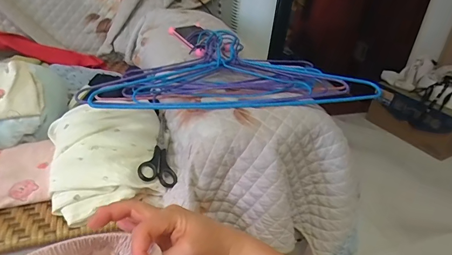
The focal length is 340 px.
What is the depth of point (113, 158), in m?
0.548
